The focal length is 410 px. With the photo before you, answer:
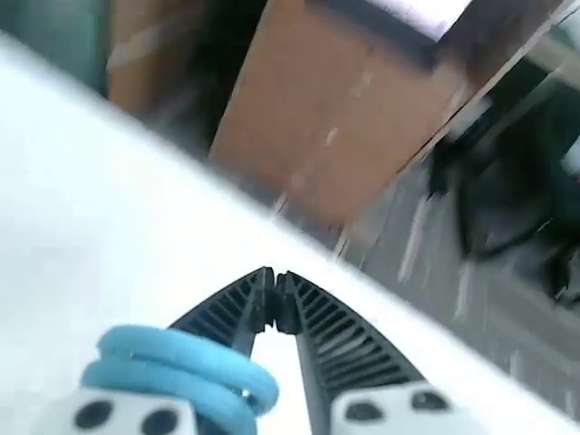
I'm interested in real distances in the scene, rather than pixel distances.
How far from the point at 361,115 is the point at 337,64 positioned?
0.166 metres

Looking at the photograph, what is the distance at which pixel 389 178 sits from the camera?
135.3cm

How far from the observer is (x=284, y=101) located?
1.280 m

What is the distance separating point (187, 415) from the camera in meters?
0.074

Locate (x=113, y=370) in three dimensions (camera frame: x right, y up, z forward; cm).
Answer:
(-3.9, -3.2, 8.6)

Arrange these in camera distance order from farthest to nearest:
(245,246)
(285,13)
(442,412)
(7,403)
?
(285,13), (245,246), (7,403), (442,412)

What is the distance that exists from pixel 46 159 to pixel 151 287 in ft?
0.399

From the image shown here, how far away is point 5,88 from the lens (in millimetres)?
312

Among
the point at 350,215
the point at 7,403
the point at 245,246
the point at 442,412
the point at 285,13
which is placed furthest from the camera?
the point at 350,215

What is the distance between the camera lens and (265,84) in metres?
1.259

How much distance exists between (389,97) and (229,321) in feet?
3.781

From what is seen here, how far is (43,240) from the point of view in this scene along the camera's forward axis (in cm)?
26.0

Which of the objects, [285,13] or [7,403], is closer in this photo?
[7,403]

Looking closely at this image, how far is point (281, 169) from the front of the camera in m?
1.471

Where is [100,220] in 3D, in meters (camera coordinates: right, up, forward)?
(-0.137, -0.002, 0.284)

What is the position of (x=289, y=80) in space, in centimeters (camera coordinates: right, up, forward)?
(-2.7, 41.2, 122.5)

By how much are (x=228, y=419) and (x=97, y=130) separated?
30.0 cm

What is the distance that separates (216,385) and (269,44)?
120.5 centimetres

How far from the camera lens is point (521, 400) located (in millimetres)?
364

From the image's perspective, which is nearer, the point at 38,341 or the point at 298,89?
the point at 38,341

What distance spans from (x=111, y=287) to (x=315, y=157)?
1174mm

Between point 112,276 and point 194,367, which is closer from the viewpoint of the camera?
point 194,367

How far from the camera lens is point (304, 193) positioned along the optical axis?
1523 millimetres
